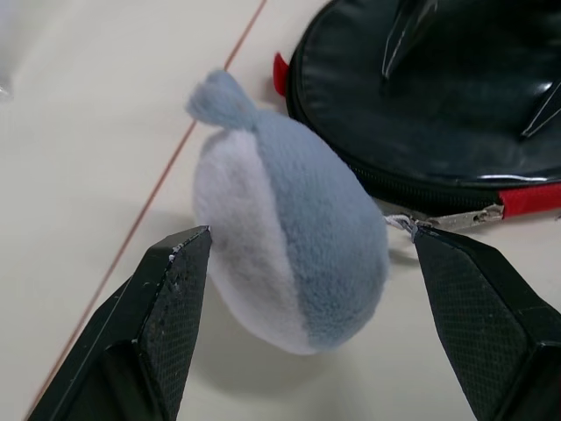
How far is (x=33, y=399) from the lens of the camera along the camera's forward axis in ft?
0.484

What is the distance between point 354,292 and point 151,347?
2.13 inches

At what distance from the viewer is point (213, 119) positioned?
10.0 centimetres

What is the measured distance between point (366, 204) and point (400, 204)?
0.069 metres

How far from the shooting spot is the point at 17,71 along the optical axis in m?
0.268

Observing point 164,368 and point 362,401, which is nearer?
point 164,368

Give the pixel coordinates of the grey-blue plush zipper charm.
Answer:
(290, 254)

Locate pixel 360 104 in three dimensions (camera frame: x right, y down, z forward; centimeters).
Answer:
(4.2, -5.7, 18.3)

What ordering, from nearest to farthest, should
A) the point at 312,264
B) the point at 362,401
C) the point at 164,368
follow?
the point at 164,368 → the point at 312,264 → the point at 362,401

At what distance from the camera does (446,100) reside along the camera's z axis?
0.177 m

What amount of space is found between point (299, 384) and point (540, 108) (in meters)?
0.168

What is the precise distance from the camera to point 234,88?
0.325 ft

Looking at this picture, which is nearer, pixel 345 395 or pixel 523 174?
pixel 345 395

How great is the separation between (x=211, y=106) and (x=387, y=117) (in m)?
0.109

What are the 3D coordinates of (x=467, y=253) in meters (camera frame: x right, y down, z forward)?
(0.041, 0.009, 0.076)

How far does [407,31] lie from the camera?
0.576 feet

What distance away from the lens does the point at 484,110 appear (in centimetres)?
17.1

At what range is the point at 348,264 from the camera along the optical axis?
9.1 centimetres
